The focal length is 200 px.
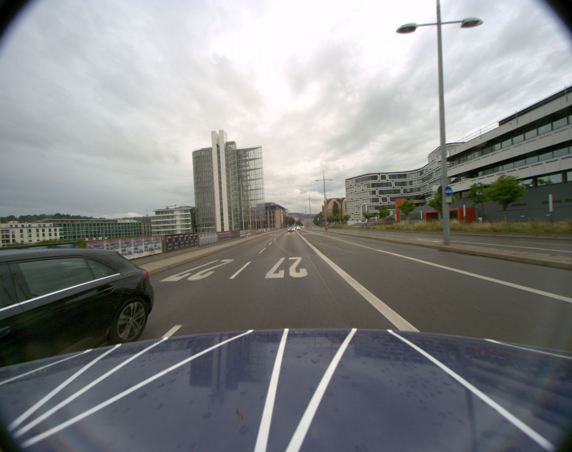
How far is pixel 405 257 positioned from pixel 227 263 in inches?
358

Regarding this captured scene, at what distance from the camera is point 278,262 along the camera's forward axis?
9562mm

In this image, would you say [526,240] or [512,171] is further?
[512,171]

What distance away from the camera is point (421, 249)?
41.0 feet

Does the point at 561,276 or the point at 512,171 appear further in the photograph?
the point at 512,171

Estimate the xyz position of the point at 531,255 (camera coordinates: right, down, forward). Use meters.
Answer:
(11.91, 1.35, 9.78)

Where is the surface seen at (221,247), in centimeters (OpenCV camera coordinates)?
(-540, 160, 1643)

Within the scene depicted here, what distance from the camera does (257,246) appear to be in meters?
17.8

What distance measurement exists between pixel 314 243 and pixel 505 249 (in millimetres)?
13701

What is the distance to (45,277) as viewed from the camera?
2067 millimetres

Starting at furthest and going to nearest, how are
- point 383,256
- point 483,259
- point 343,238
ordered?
point 343,238 > point 383,256 > point 483,259

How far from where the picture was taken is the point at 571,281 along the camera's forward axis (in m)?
5.68

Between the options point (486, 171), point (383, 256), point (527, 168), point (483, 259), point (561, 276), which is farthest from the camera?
point (486, 171)

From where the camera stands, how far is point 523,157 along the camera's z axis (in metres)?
34.5

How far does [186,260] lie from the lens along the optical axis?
10.3 meters

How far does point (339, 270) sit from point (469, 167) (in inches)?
2074

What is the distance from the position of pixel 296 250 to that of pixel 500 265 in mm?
11141

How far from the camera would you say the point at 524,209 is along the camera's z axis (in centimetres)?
3542

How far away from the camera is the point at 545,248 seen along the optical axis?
12360mm

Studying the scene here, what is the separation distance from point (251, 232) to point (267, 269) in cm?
2599

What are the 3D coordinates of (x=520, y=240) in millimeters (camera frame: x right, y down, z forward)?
(19684, 1052, 16941)

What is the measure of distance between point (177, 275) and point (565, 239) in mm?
25761

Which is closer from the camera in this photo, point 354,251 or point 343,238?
point 354,251
